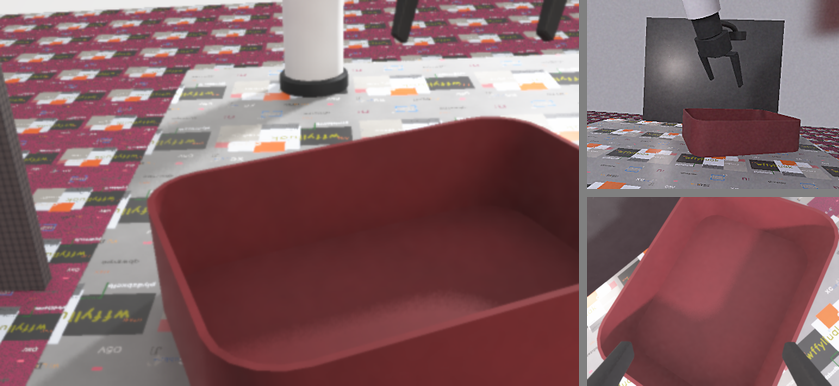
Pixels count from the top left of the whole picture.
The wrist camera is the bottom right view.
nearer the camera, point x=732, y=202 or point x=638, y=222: point x=732, y=202
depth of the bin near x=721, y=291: 297 mm
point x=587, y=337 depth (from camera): 314 mm
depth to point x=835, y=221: 1099 mm
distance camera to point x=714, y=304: 294 mm
